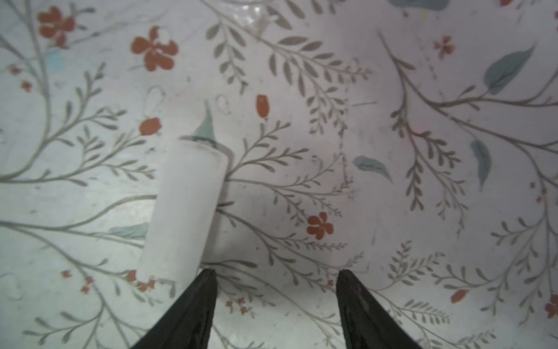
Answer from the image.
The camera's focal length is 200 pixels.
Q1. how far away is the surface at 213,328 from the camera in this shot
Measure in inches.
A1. The depth is 4.0 in.

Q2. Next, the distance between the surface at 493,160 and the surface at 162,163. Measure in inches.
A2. I get 6.8 in.

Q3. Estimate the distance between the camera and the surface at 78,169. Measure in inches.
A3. Estimated at 3.3 in.

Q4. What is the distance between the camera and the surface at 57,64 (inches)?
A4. Around 3.0 in.

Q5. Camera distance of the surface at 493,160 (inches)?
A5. Roughly 4.2 in from the viewpoint.

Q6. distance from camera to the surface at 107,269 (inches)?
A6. The surface at 107,269 sits about 3.6 in away.

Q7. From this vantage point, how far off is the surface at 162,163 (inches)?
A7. 3.4 in from the camera.

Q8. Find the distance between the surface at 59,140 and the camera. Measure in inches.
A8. Looks like 3.2 in.

